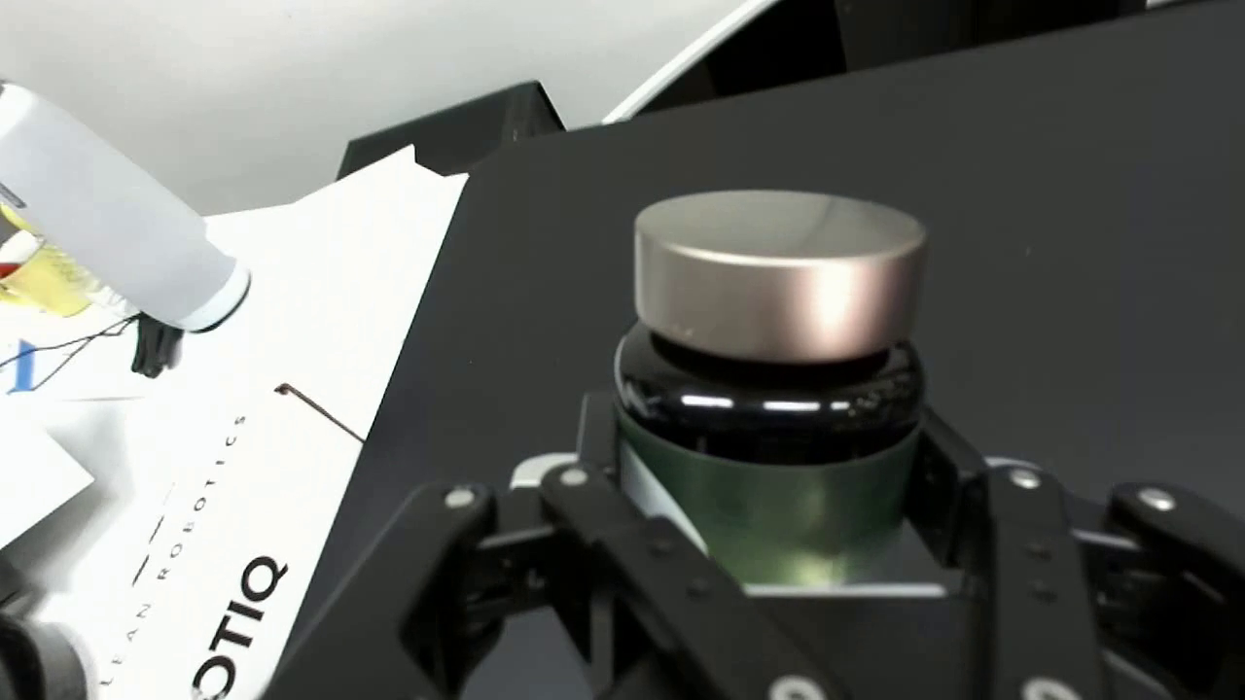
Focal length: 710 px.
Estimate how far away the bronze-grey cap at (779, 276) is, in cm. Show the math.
True size: about 5.3 cm
Endpoints: (635, 267), (919, 286)
Size in pixels = sqrt((919 - 635)^2 + (286 - 267)^2) = 285 px
Depth = focal length * true size / size in pixels = 710 * 5.3 / 285 = 13.2 cm
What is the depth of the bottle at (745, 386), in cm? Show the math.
True size: about 5.9 cm
Endpoints: (614, 385), (923, 389)
Size in pixels = sqrt((923 - 614)^2 + (389 - 385)^2) = 309 px
Depth = focal length * true size / size in pixels = 710 * 5.9 / 309 = 13.6 cm
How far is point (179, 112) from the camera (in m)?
1.490
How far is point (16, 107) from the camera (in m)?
0.590
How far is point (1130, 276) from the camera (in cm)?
41.4
